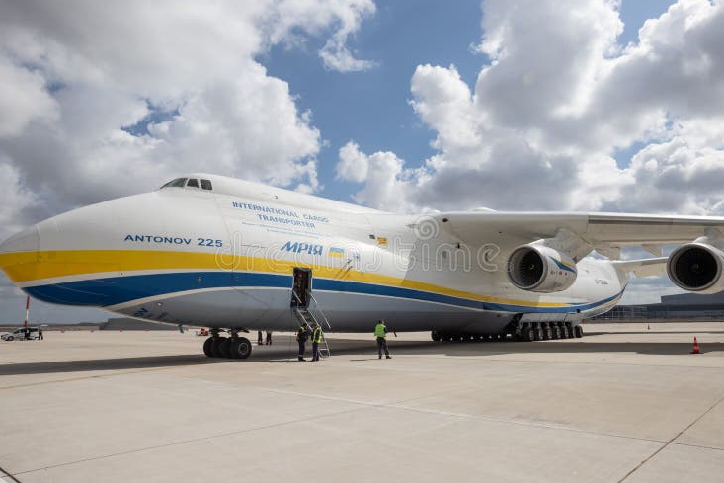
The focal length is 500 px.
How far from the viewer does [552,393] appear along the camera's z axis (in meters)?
6.10

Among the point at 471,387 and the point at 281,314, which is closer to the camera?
the point at 471,387

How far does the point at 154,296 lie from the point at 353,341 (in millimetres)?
12853

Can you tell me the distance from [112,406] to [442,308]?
11.5 m

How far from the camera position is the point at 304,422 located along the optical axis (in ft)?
15.7

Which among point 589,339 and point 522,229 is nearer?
point 522,229

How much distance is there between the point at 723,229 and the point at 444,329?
851 cm

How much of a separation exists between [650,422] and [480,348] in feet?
35.3

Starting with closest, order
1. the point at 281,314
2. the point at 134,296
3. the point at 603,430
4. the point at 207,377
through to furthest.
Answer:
the point at 603,430, the point at 207,377, the point at 134,296, the point at 281,314

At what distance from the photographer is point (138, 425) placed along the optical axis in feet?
15.7

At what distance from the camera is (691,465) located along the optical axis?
330 cm

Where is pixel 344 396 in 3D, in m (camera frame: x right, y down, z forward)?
(-0.22, 1.90, 6.18)

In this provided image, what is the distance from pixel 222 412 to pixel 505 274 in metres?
14.6

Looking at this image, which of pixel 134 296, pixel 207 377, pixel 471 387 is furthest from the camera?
pixel 134 296

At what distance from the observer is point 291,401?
19.4 feet

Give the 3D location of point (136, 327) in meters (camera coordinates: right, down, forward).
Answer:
(-35.19, 13.46, 79.00)

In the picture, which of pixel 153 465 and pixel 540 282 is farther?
pixel 540 282

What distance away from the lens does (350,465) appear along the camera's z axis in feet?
11.3

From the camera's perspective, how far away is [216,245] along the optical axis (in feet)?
35.5

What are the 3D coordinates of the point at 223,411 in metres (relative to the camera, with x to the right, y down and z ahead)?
(-1.47, 1.81, 5.37)

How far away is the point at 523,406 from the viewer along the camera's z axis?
5310 millimetres

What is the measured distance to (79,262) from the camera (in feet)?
31.3

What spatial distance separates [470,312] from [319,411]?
489 inches
